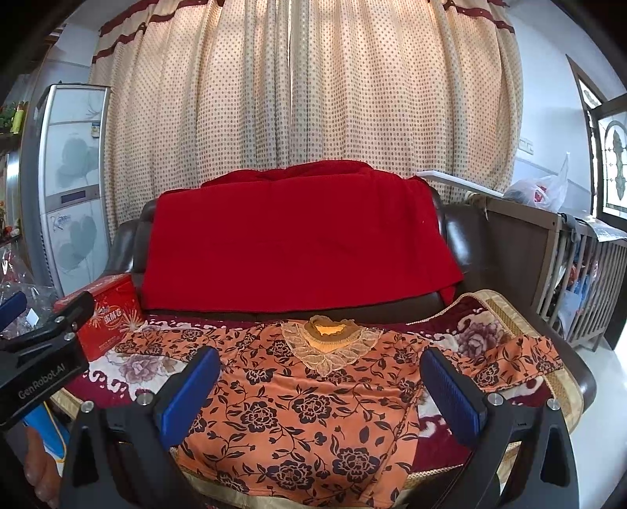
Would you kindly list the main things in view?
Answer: In view are a dark sofa, a red cloth, an orange floral garment, a maroon floral cover, a red box, beige curtains, a pale cabinet, a slatted wooden crib-like frame, a plastic bag and black gripper jaws with blue pads.
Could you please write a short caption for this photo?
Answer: Clothing laid out on a living room sofa
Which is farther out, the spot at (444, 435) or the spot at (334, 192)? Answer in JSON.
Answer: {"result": "spot at (334, 192)"}
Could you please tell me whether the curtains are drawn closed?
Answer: Yes, the patterned curtains are drawn closed.
